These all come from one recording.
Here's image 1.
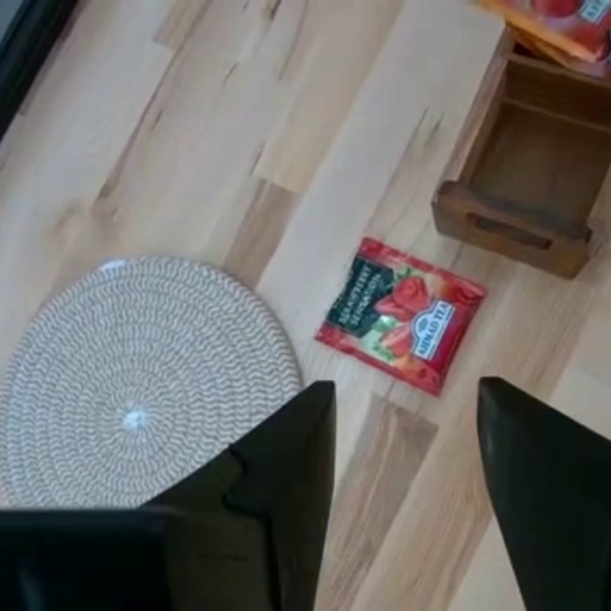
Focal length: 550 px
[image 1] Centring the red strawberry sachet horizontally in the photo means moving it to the left.
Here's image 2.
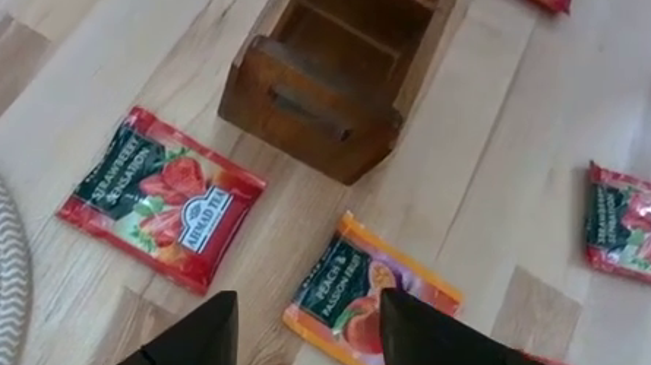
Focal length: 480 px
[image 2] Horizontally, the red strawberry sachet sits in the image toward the left.
